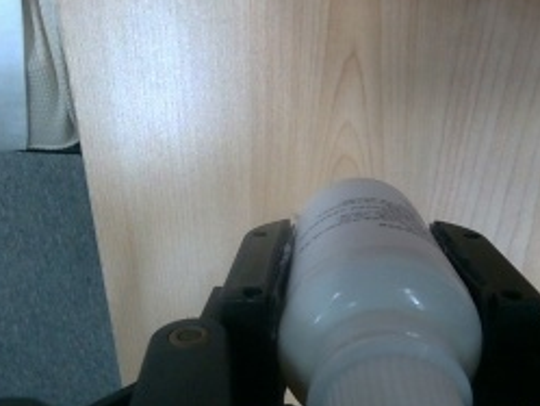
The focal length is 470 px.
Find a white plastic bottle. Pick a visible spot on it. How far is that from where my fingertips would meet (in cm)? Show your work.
Where the fingertips would meet: pixel (350, 268), depth ≈ 11.2 cm
White plastic bottle: pixel (380, 324), depth ≈ 6.8 cm
Forward = object depth - fingertip depth = 6.8 - 11.2 = -4.4 cm
Right of the fingertips ≈ 0.1 cm
Down from the fingertips ≈ 0.6 cm
Total distance = sqrt(forward^2 + right^2 + down^2) = sqrt((-4.4)^2 + 0.1^2 + 0.6^2) = 4.4 cm
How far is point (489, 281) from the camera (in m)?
0.081
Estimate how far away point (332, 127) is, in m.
0.222
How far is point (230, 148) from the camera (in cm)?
22.5
